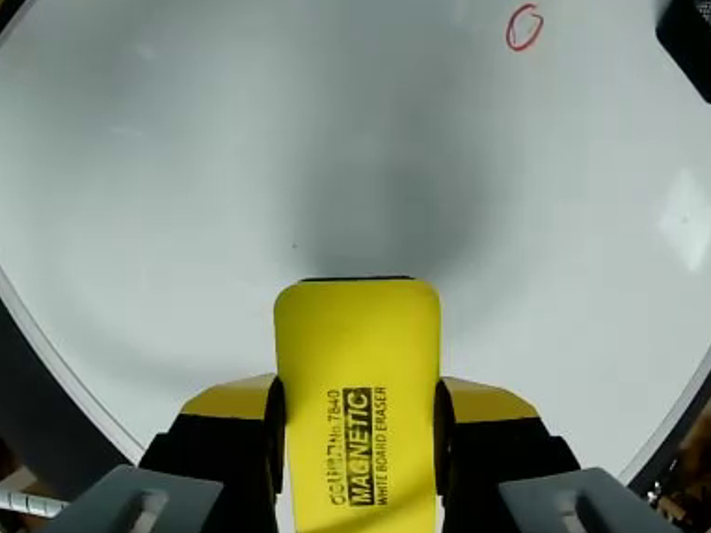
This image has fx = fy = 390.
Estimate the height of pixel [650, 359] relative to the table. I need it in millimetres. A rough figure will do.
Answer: 0 mm.
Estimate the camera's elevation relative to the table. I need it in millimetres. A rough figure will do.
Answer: 189 mm.
